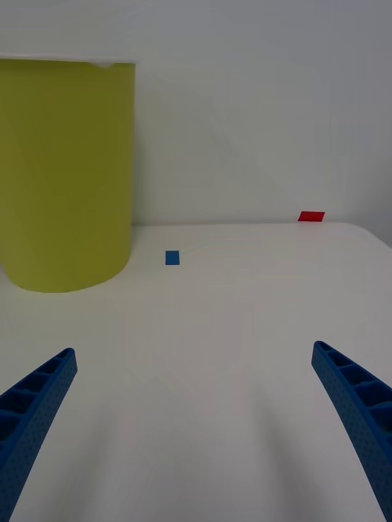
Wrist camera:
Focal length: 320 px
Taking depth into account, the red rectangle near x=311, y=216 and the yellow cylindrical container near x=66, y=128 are 43 cm apart.
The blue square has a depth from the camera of 44 cm.
